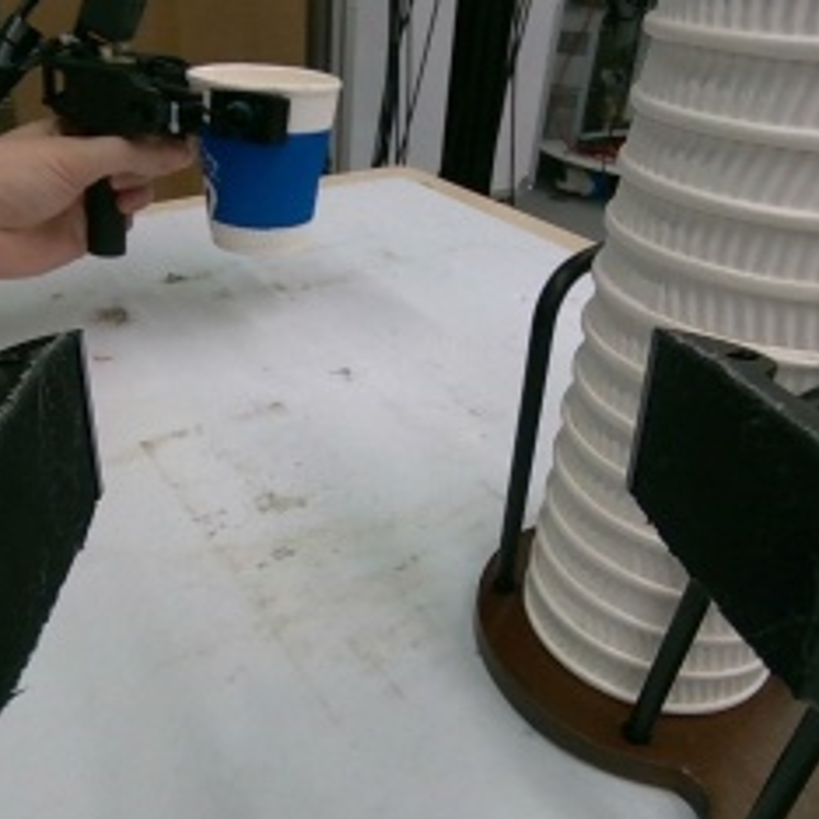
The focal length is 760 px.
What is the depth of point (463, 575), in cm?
28.8
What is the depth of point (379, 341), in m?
0.449
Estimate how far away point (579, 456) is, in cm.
21.4
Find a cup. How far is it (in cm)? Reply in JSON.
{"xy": [264, 148], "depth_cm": 39.0}
